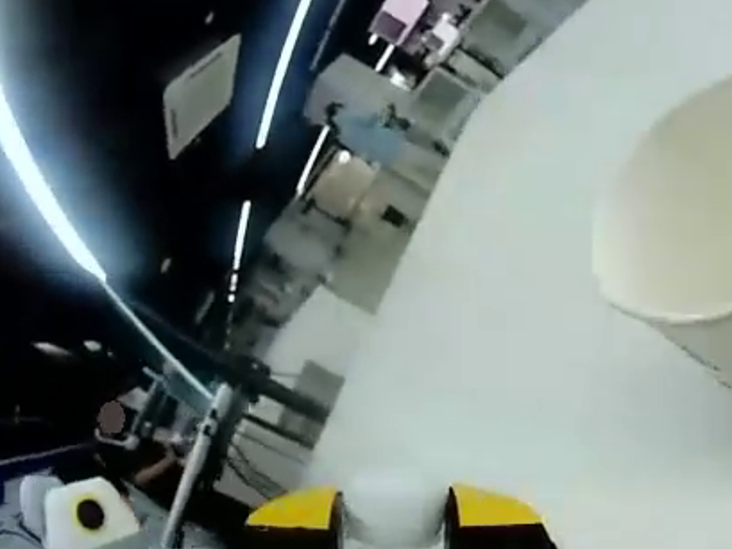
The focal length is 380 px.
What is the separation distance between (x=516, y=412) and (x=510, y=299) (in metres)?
0.10

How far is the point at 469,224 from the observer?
17.14 inches

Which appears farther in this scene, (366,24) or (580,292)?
(366,24)

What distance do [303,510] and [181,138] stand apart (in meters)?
3.57

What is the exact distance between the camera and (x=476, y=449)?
197 millimetres

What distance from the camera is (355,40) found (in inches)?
192.27

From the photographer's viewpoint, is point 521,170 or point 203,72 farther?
point 203,72

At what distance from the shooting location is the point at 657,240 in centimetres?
6.9

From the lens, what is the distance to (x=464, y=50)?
2.95 meters

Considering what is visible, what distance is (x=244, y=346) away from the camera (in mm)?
5020

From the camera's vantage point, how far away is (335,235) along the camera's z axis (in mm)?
5685

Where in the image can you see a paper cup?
(725,256)

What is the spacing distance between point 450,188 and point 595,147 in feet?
1.23

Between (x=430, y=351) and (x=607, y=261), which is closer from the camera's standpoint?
(x=607, y=261)

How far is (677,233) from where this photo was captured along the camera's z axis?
2.58 inches

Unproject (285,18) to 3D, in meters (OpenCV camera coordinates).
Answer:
(-0.915, -2.887, 3.463)

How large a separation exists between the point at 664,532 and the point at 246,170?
18.741 ft

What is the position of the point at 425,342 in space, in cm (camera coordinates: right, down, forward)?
(5.8, 6.6, 36.2)
